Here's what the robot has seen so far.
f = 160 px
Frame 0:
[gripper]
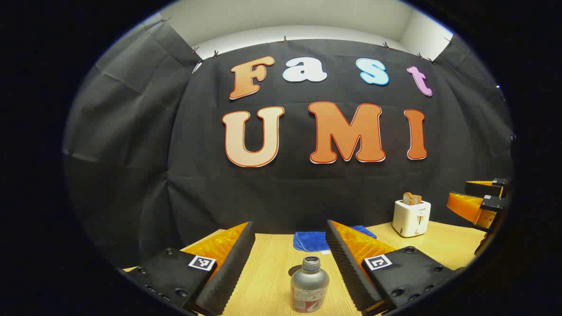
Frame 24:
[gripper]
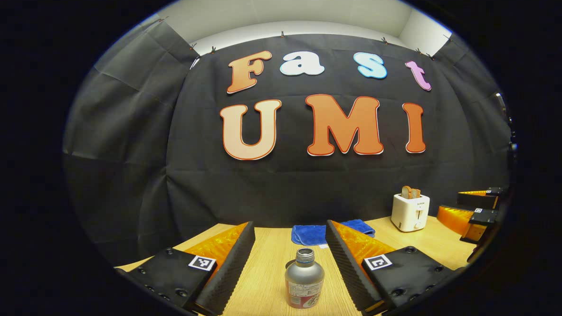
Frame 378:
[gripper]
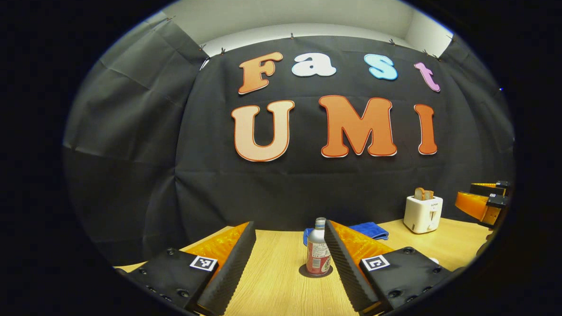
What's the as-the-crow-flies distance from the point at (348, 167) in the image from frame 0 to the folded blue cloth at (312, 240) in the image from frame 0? Roughly 396 millimeters in a straight line.
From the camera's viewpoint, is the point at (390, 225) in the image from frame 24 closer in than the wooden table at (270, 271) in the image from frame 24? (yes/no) No.
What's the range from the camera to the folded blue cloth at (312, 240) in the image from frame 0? It's roughly 525 millimeters from the lens.
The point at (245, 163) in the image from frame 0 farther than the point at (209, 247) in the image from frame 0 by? The point at (245, 163) in the image from frame 0 is farther by 588 millimeters.
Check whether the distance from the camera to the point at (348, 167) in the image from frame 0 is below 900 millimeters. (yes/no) Yes.
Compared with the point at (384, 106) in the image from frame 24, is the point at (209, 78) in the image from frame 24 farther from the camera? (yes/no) Yes.
